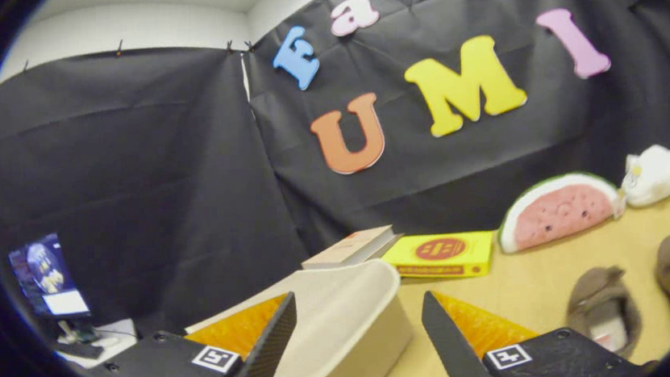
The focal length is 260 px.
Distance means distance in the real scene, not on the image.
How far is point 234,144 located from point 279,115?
0.269 meters

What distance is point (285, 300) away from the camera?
5.31 inches

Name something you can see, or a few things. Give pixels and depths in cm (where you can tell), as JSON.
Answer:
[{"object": "watermelon-slice cushion", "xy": [556, 211], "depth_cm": 39.7}, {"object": "pale wooden table", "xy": [536, 287], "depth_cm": 30.0}, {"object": "white plush", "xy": [653, 174]}, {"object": "cream storage box", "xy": [347, 340]}, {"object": "book", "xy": [349, 247], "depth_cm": 71.7}, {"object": "yellow box", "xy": [440, 253], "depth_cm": 54.2}]

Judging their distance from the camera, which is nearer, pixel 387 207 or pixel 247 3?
pixel 387 207

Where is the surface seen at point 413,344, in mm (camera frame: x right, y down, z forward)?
(109, 277, 316)

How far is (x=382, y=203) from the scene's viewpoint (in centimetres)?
99.5

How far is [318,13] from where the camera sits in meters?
0.993

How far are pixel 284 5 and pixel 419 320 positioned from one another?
6.656ft

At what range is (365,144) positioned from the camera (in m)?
1.001

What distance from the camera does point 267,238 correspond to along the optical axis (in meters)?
1.158

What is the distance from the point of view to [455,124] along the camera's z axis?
783mm

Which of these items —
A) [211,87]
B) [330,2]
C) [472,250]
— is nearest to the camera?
[472,250]

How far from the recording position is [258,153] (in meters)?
1.248

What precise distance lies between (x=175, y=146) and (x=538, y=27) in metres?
1.537

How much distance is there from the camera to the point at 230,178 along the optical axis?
1128mm

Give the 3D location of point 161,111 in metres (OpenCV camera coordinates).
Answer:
(-0.813, -0.383, 0.942)

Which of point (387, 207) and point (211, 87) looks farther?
point (211, 87)

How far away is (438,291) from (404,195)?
51.8 centimetres
